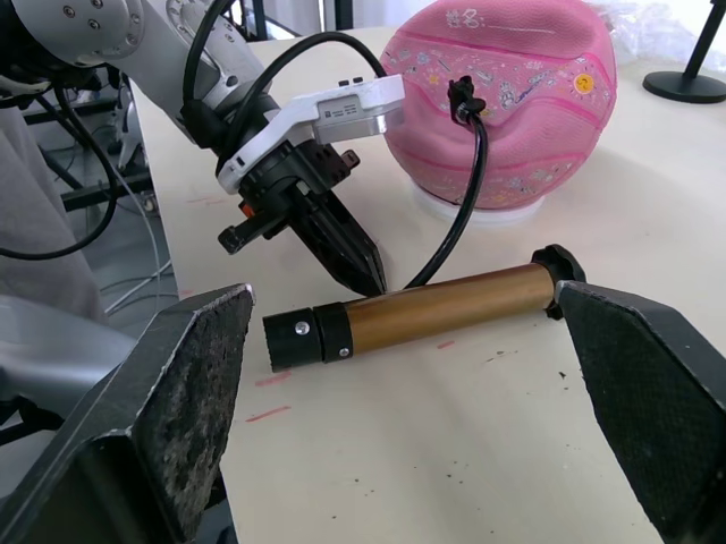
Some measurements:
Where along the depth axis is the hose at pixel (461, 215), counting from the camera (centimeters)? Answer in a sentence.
The range from the camera to the hose at pixel (461, 215) is 25.9 centimeters.
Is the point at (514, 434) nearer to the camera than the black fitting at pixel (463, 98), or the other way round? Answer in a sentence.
Weighing the black fitting at pixel (463, 98) against the point at (514, 434) for camera distance, the nearer is the point at (514, 434).
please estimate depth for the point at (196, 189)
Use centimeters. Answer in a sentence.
The point at (196, 189) appears at a camera distance of 39.5 centimeters.
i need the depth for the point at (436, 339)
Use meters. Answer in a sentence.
In this image, the depth of the point at (436, 339) is roughly 0.260 meters.
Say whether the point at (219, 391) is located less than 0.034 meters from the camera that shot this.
Nope.
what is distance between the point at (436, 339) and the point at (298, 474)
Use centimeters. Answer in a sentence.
The actual distance between the point at (436, 339) and the point at (298, 474) is close to 10.7 centimeters.
